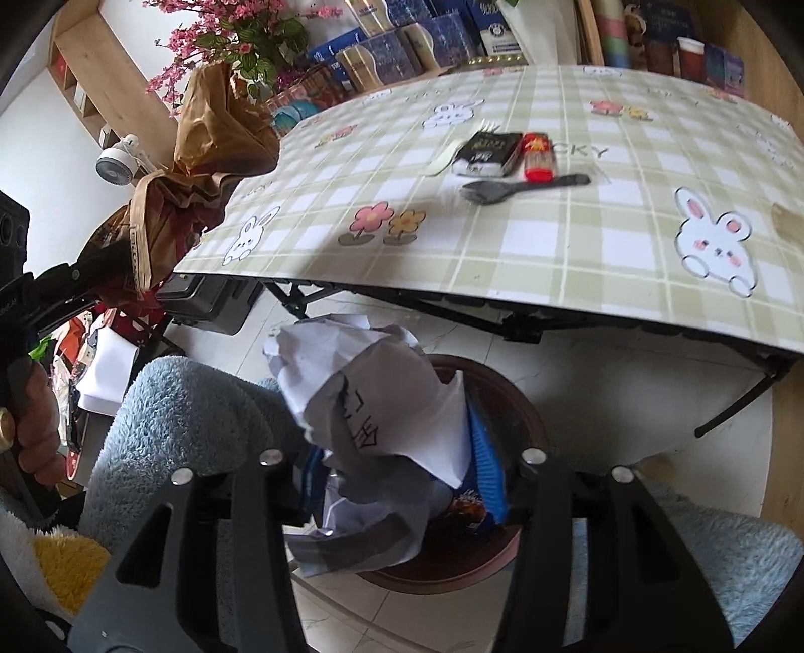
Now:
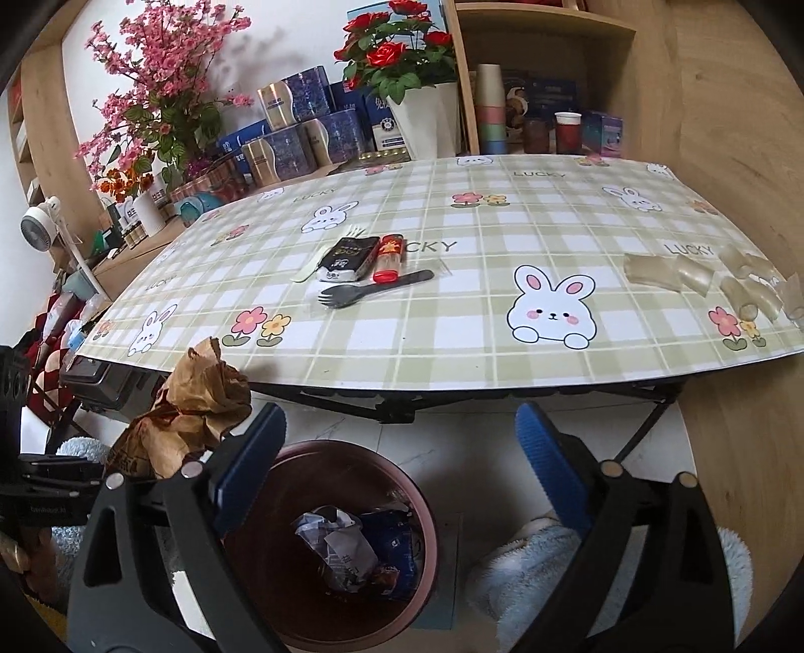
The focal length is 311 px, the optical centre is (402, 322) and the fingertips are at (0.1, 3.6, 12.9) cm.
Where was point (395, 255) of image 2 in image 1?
[545, 153]
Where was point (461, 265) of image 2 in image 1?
[618, 174]
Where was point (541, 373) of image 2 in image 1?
[712, 316]
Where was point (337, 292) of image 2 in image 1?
[482, 187]
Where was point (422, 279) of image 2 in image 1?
[579, 182]
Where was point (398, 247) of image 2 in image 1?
[546, 145]
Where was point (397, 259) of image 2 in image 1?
[548, 158]
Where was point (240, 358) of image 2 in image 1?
[364, 259]
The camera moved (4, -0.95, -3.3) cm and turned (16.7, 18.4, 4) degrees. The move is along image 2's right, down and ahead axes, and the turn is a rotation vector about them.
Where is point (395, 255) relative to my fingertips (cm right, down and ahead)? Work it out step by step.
In image 1: (545, 153)
Lens distortion: too large to triangulate
Estimated depth ≈ 29.6 cm
Right of the camera ≈ -0.7 cm
Down from the camera ≈ -6.6 cm
From the fingertips = (right, down, depth) − fingertips = (-0.7, -6.6, 29.6) − (0.1, 3.6, 12.9) = (-0.8, -10.2, 16.7) cm
Between the fingers? no
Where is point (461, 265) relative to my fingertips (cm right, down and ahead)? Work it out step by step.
In image 1: (618, 174)
Lens distortion: too large to triangulate
Estimated depth ≈ 28.4 cm
Right of the camera ≈ 5.6 cm
Down from the camera ≈ -5.4 cm
From the fingertips = (right, down, depth) − fingertips = (5.6, -5.4, 28.4) − (0.1, 3.6, 12.9) = (5.5, -9.0, 15.5) cm
Between the fingers? no
